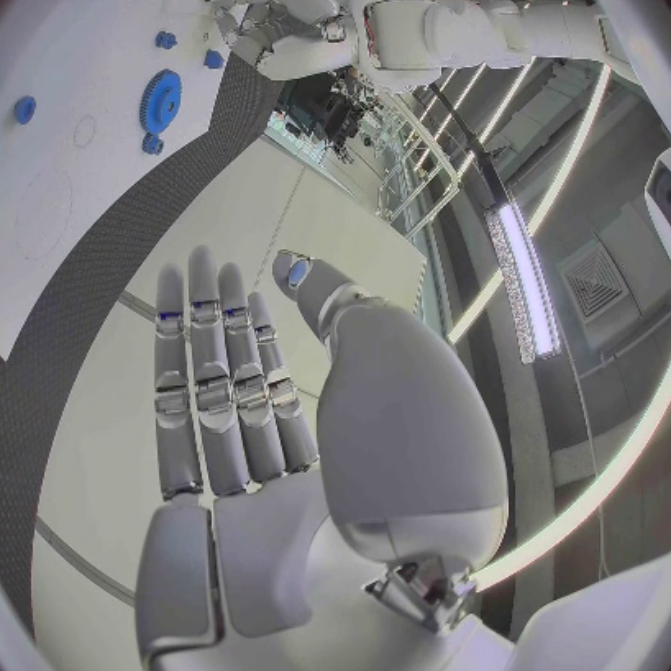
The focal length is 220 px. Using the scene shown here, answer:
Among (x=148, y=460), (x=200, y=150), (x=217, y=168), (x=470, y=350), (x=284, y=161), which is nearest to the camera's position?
(x=200, y=150)

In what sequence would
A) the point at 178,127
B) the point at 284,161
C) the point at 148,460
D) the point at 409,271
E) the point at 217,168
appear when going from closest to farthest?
the point at 178,127 → the point at 217,168 → the point at 148,460 → the point at 284,161 → the point at 409,271

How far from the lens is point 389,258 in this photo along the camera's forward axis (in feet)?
4.613

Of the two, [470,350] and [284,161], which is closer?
[284,161]

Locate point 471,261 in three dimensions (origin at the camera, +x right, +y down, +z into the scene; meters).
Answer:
(1.654, -0.718, 2.355)

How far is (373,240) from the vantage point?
1361 millimetres

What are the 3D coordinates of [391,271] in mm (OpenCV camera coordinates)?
(371, -340, 1426)

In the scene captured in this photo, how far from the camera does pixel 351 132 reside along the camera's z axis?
1.643 meters

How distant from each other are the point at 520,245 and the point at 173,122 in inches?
30.70

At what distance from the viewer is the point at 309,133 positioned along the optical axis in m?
1.567

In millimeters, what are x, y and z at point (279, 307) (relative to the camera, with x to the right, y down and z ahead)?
(-335, -135, 1304)

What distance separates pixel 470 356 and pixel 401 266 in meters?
1.391

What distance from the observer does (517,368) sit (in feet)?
5.562

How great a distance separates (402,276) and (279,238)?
826 mm

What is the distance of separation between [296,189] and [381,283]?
2.361ft

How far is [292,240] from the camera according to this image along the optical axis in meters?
1.280

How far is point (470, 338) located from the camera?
2228 mm

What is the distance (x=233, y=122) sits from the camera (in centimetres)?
37.0

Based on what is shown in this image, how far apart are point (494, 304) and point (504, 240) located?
6.390ft

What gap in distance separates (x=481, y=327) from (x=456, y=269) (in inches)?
27.37

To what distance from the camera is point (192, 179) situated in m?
0.345

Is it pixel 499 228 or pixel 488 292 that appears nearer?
pixel 499 228

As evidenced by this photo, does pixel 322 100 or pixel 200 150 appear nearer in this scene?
pixel 200 150
